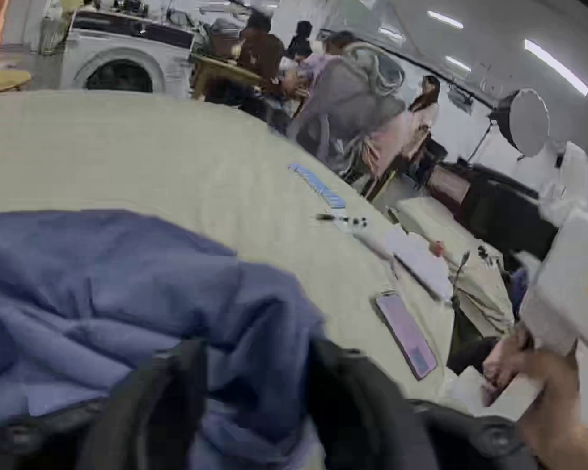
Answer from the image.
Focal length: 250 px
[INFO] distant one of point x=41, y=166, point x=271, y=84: Point x=271, y=84
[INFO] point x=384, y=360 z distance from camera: 322 mm
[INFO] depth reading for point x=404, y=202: 1705 mm
